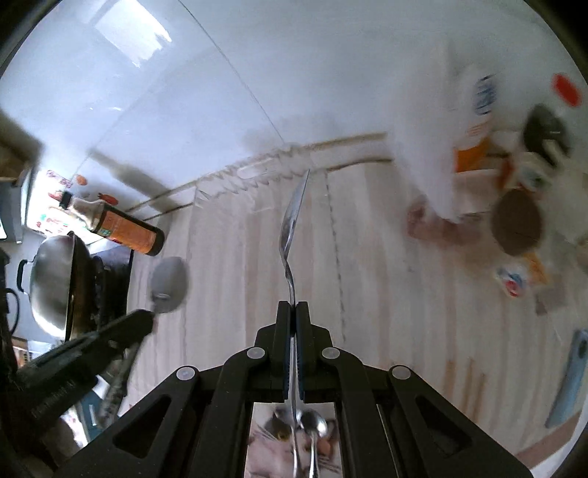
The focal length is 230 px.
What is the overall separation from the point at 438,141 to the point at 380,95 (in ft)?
0.30

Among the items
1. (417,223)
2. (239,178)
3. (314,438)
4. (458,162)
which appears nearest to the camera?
(458,162)

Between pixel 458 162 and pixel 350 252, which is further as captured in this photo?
pixel 350 252

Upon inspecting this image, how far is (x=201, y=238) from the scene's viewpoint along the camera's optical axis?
368 millimetres

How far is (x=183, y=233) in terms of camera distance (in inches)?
15.42

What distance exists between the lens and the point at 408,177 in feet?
0.87

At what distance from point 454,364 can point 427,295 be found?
9.3 centimetres

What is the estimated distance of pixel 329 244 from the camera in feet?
0.93

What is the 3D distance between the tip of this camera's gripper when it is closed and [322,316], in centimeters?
14.3

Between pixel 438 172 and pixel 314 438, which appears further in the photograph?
pixel 314 438

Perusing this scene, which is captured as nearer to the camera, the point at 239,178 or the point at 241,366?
the point at 241,366

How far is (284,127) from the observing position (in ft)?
0.81

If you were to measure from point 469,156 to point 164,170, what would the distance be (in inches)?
16.31

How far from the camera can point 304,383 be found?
0.07 metres

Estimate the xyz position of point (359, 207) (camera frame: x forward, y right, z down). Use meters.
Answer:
(0.281, 0.086, -0.056)

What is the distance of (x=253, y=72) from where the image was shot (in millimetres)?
169

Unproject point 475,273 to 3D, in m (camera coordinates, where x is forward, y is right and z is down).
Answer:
(0.201, 0.215, 0.026)

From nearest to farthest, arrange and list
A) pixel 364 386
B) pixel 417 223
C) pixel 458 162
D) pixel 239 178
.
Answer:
pixel 364 386, pixel 458 162, pixel 417 223, pixel 239 178

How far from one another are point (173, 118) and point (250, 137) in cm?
10.6

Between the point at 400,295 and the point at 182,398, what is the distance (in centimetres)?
24.0

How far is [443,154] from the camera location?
0.15 metres

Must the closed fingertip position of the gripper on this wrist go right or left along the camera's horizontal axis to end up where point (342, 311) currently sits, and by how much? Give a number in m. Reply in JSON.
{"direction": "right", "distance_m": 0.057}

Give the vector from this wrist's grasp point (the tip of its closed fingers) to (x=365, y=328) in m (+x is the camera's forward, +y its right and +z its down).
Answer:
(0.110, 0.082, 0.053)

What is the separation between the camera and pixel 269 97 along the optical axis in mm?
203

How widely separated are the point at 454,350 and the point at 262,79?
0.36m

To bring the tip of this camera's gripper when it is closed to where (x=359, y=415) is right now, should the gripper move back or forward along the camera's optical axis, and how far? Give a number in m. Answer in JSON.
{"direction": "back", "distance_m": 0.080}

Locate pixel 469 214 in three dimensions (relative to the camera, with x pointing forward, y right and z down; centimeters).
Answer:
(16.5, 16.8, -3.5)
